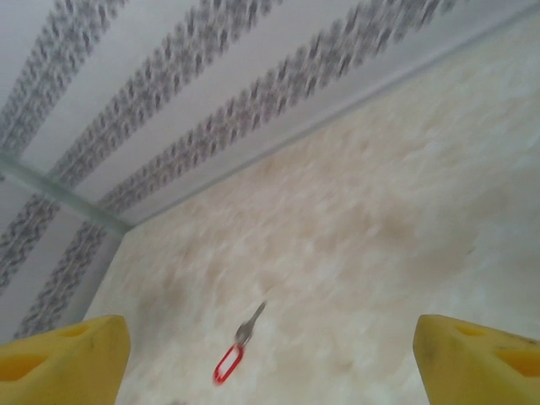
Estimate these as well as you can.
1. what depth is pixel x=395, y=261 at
30.1 cm
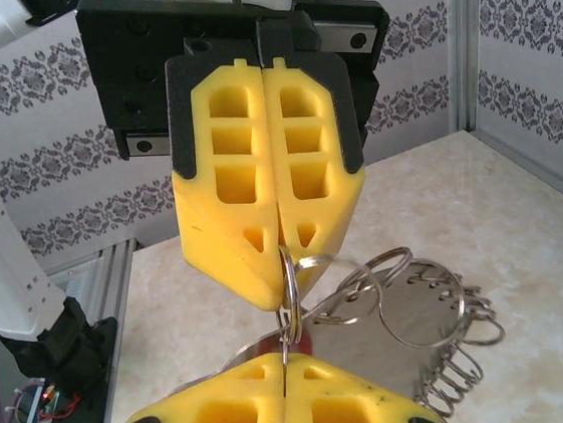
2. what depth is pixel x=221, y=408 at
7.0 cm
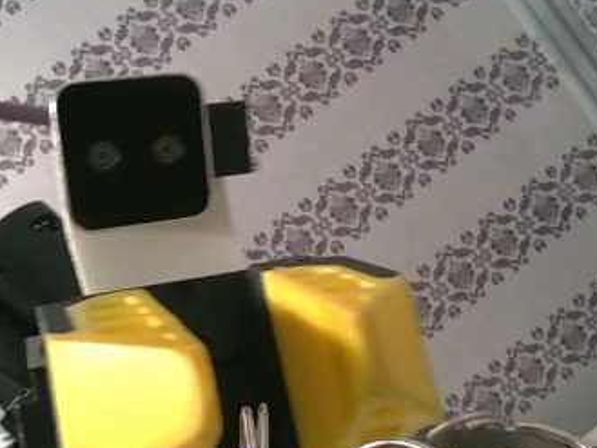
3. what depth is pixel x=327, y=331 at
14.5 cm
